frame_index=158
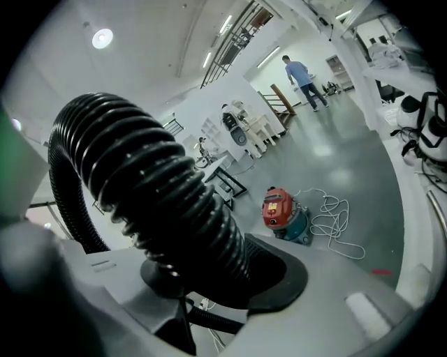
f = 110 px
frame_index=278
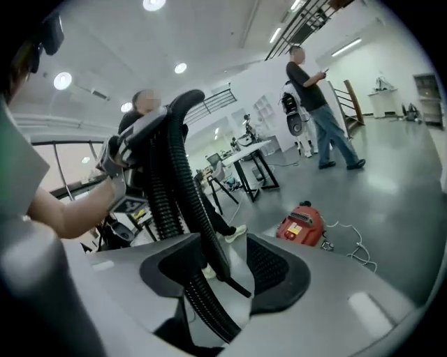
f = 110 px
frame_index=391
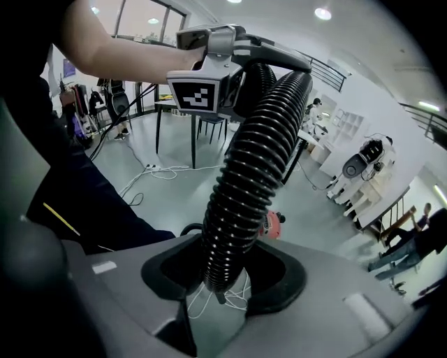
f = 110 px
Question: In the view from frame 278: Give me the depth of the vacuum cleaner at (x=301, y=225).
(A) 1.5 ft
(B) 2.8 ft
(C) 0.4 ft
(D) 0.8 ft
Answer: (A) 1.5 ft

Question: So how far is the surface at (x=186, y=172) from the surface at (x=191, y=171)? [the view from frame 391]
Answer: 0.2 ft

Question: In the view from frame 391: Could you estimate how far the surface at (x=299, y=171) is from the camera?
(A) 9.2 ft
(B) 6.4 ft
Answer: (B) 6.4 ft

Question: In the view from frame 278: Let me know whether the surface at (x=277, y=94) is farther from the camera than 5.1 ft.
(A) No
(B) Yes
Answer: (B) Yes

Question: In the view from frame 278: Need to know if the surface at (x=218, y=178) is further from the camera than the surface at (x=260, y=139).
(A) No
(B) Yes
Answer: (A) No

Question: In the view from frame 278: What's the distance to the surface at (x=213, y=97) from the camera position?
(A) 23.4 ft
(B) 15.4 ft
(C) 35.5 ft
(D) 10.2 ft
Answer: (B) 15.4 ft

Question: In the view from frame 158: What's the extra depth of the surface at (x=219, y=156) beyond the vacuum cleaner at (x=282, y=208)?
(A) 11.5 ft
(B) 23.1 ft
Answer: (A) 11.5 ft

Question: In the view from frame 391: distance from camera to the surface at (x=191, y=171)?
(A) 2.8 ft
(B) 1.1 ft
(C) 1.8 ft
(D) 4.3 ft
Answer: (D) 4.3 ft

